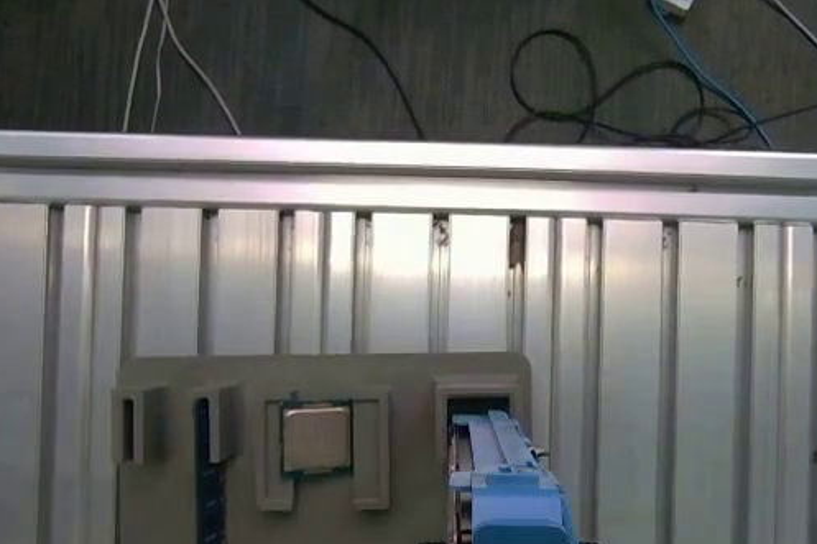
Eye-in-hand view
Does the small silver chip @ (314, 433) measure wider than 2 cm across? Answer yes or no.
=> yes
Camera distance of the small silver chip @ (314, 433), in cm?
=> 31.9 cm
